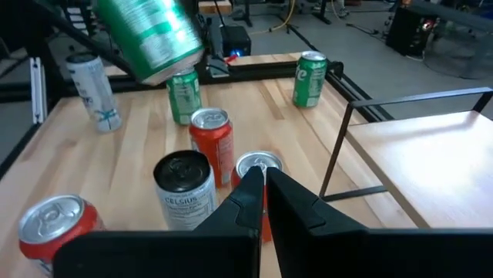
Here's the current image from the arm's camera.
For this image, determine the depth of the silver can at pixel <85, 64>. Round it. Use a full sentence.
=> By my estimate, the silver can at pixel <85, 64> is 45 centimetres from the camera.
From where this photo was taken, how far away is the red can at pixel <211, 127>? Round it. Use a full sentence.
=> In camera coordinates, the red can at pixel <211, 127> has a depth of 35 centimetres.
